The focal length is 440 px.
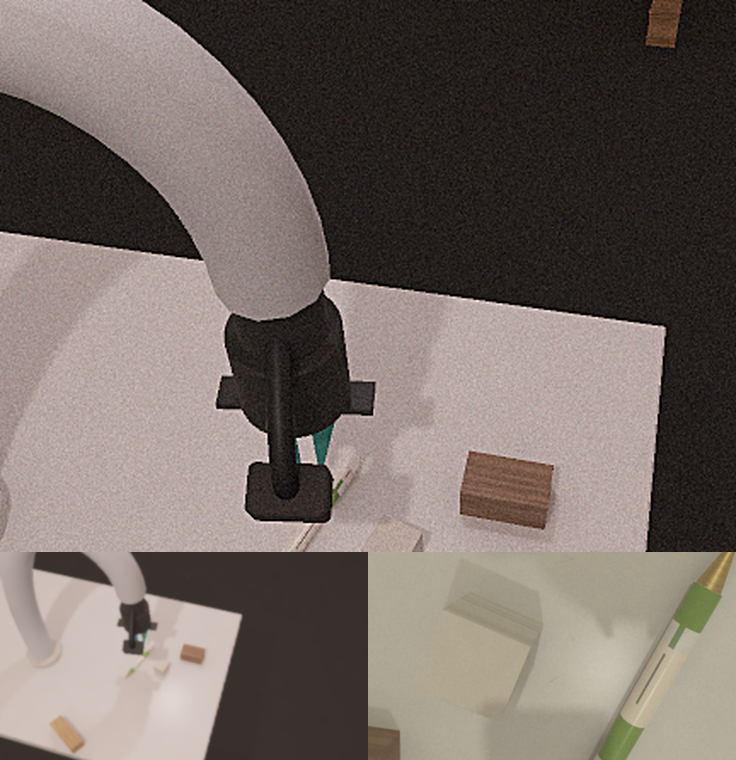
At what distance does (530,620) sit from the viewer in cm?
16.9

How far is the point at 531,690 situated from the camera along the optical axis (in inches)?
7.17

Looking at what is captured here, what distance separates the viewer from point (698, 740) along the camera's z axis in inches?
7.11

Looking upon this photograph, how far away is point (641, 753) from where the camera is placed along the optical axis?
0.186m

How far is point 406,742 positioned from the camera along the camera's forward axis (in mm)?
197

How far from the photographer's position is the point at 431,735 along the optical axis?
0.637 ft

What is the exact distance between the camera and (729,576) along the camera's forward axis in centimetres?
15.8

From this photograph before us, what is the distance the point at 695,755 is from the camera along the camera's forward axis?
183 millimetres
